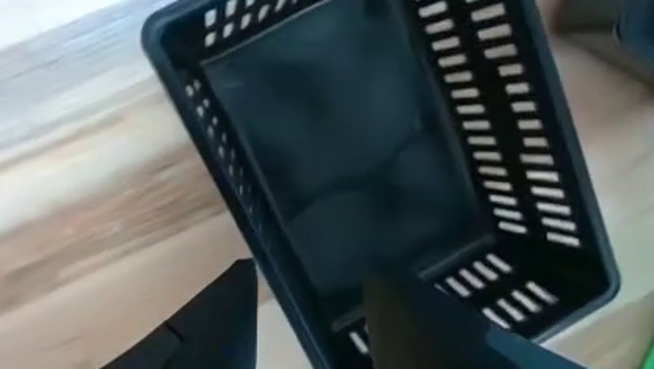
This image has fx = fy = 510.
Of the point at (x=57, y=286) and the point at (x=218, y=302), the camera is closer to the point at (x=218, y=302).
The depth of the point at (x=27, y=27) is 16.7 centimetres.
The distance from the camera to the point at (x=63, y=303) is 18.7 centimetres.
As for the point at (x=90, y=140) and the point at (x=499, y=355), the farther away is the point at (x=90, y=140).
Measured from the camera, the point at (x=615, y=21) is 19.7 centimetres away.
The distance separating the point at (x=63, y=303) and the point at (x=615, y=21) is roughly 23.2 centimetres.
